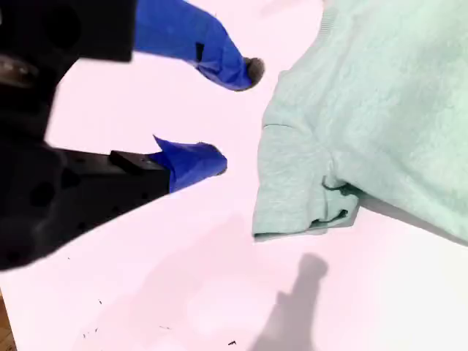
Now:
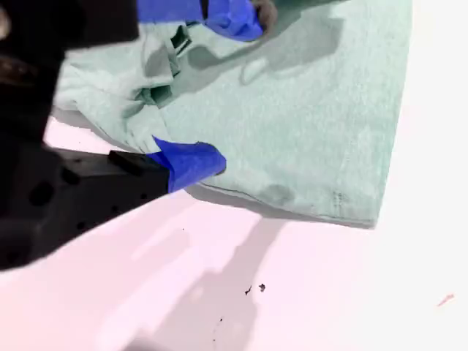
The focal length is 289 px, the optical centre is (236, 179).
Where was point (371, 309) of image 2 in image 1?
out of view
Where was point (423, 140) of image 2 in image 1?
out of view
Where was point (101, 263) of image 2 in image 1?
[355, 327]
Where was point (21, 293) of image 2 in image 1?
[234, 327]
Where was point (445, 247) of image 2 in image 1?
out of view
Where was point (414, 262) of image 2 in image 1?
out of view
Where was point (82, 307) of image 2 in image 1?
out of view
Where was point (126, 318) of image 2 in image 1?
out of view
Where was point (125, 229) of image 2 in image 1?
[391, 285]
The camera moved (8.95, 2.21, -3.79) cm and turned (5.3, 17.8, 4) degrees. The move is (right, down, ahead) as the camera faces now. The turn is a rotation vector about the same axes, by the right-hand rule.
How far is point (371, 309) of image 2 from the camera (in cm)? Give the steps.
In image 1: out of view, so can't triangulate
Estimated depth: about 10.2 cm
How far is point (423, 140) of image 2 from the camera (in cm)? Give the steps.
In image 1: out of view, so can't triangulate
Estimated depth: about 11.9 cm
